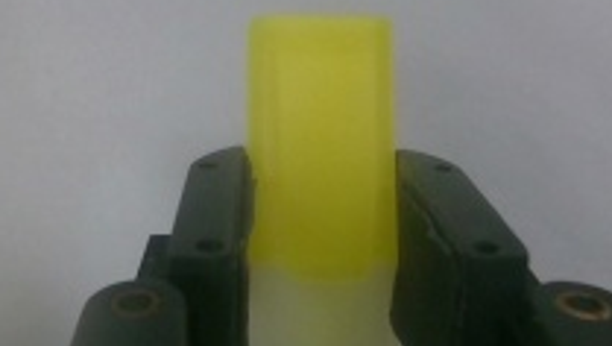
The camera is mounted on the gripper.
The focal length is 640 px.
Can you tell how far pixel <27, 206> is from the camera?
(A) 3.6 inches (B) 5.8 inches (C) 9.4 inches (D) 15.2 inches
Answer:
B
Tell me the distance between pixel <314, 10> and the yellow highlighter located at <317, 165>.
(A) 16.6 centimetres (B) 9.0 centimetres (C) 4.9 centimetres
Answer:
B
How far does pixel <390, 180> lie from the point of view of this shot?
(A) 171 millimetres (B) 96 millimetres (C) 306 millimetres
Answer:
B
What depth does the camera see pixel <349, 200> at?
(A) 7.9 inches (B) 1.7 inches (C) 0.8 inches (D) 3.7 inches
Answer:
D
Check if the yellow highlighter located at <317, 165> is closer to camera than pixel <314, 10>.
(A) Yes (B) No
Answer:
A
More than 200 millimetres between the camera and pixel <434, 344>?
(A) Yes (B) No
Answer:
B
